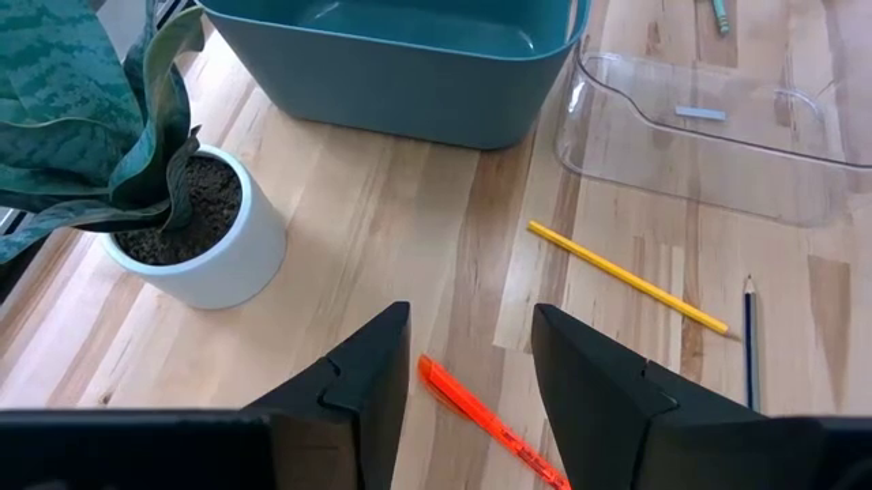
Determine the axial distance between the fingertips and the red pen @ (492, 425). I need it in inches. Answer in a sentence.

The approach depth from the fingertips to the red pen @ (492, 425) is about 5.5 inches.

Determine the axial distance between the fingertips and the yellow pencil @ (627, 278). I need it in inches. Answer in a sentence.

The approach depth from the fingertips to the yellow pencil @ (627, 278) is about 8.3 inches.

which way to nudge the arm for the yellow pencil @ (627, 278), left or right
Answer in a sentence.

To reach the yellow pencil @ (627, 278), the hand has to go right.

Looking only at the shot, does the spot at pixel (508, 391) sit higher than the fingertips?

No.

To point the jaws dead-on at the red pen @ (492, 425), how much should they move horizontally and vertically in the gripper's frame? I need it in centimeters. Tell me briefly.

Shift 2.5 centimeters right and 15.5 centimeters down.

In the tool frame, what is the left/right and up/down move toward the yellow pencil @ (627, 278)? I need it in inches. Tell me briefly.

You'd move 5.2 inches right and 3.1 inches down.

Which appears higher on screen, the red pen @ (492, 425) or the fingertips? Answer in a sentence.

The fingertips are higher in the picture.

